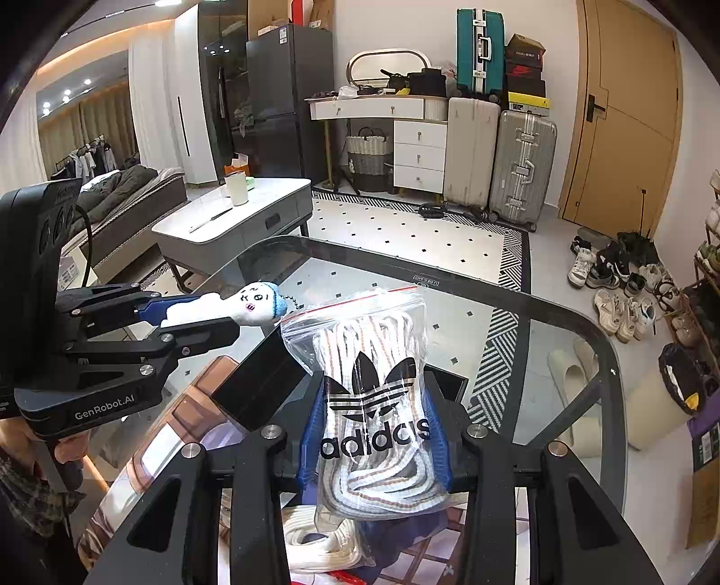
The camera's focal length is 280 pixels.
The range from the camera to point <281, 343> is 25.2 centimetres.
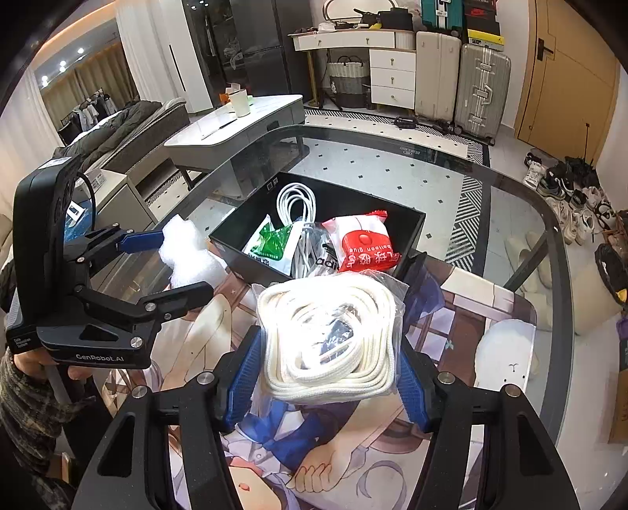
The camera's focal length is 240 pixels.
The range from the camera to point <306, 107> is 180.6 centimetres.
